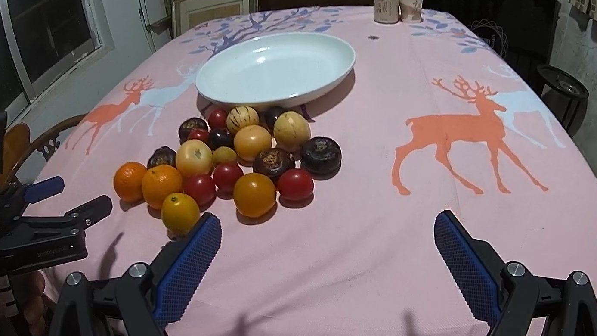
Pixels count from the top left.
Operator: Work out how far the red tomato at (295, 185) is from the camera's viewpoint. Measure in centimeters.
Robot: 22.6 cm
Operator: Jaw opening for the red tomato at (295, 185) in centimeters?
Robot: 3.2 cm
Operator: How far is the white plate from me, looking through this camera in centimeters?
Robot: 43.8 cm
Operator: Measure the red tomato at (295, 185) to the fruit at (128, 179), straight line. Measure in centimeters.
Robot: 18.0 cm
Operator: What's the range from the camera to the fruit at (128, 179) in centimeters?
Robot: 21.4 cm
